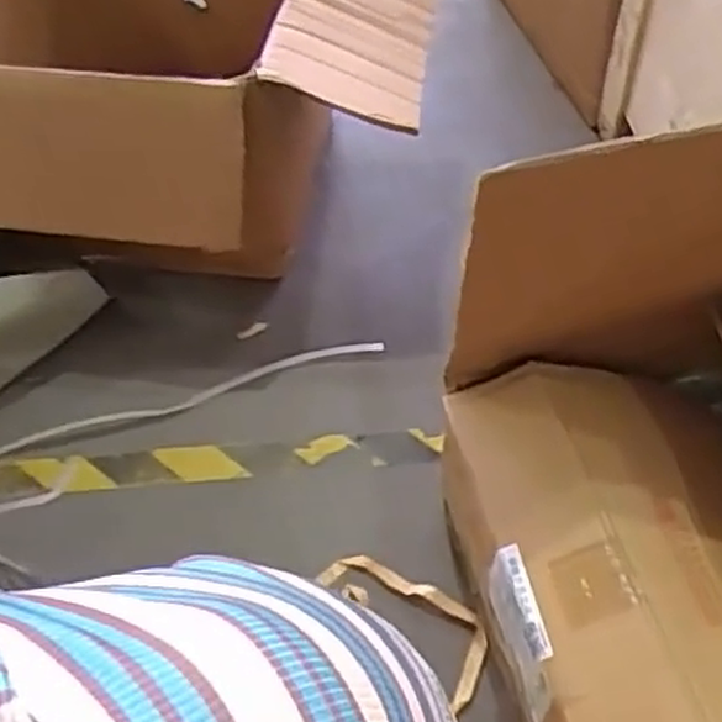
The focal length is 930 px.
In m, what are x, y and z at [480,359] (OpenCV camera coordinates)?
(0.117, -0.001, 0.902)

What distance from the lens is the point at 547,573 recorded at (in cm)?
79.2

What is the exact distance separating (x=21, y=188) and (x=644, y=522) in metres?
0.784

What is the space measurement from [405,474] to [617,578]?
1.263ft

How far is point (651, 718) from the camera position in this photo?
707 mm

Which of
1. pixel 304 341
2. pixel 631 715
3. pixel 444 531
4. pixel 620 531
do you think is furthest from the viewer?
pixel 304 341

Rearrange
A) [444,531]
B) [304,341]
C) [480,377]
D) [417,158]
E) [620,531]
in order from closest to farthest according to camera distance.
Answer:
[620,531], [480,377], [444,531], [304,341], [417,158]

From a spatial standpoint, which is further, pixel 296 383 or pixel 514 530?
pixel 296 383

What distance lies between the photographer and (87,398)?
46.75 inches

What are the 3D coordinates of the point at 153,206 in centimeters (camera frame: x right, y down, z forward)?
(-24.0, -17.9, 107.7)

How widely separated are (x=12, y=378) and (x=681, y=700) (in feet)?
2.795

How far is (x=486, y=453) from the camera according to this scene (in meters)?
0.889

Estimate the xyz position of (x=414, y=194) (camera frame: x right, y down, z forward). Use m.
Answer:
(0.081, -0.255, 1.407)

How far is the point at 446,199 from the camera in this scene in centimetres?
137.6

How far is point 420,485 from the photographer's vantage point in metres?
1.114

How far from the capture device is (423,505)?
1115 mm

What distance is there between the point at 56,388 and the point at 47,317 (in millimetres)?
93

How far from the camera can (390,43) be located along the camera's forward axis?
3.882ft

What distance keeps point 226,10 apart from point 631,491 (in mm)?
1036

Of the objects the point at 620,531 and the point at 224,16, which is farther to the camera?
the point at 224,16

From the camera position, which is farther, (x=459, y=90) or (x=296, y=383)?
(x=459, y=90)

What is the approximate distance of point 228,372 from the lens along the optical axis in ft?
3.971

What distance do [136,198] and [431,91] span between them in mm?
551
